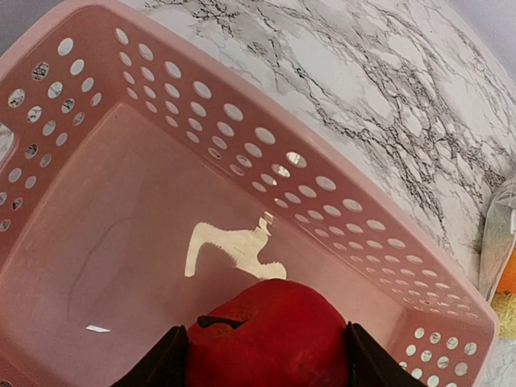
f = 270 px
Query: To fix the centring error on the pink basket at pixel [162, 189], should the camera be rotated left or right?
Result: Left.
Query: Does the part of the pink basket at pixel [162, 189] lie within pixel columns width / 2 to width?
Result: No.
